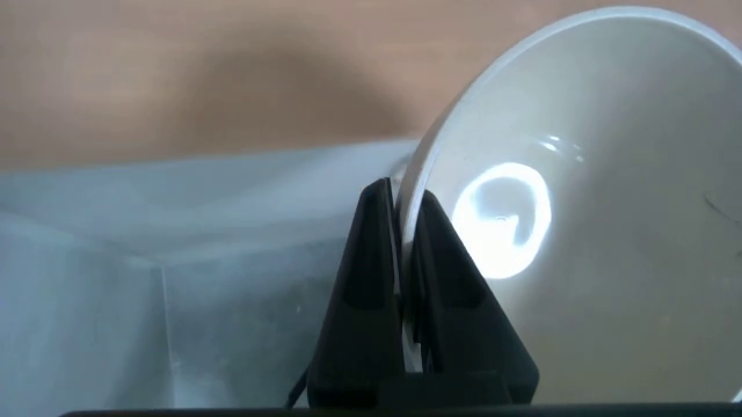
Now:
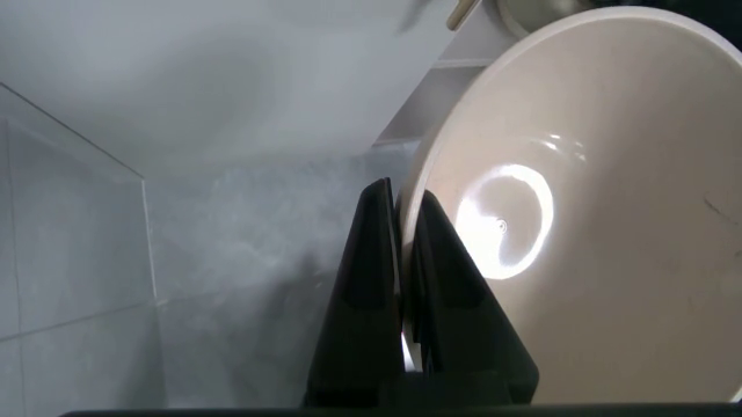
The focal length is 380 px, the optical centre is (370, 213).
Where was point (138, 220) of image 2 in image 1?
[155, 300]
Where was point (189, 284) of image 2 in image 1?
[197, 351]
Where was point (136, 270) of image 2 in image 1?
[153, 345]
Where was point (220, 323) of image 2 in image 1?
[223, 384]
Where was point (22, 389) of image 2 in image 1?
out of view
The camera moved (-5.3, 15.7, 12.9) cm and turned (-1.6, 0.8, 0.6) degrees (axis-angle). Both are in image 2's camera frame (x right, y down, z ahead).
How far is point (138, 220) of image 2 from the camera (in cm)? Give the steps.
Same point in image 1: (155, 300)
Lens distortion: small
Corrected for the turn = (155, 300) rotated by (1.6, -0.8, -0.6) degrees = (150, 292)
Parallax in y = 292 - 220 = 72 px
Pixels from centre = 292 - 213 = 79 px
Depth = (focal length * move down - pixels from centre * move ahead) / parallax = (380 * 15.7 - 79 * 12.9) / 72 = (5966 - 1019.1) / 72 = 4946.9 / 72 = 68.7 cm
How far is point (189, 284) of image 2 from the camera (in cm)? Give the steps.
Same point in image 1: (197, 351)
Lens distortion: small
Corrected for the turn = (197, 351) rotated by (1.6, -0.8, -0.6) degrees = (194, 342)
Parallax in y = 342 - 284 = 58 px
Pixels from centre = 342 - 213 = 129 px
Depth = (focal length * move down - pixels from centre * move ahead) / parallax = (380 * 15.7 - 129 * 12.9) / 58 = (5966 - 1664.1) / 58 = 4301.9 / 58 = 74.2 cm
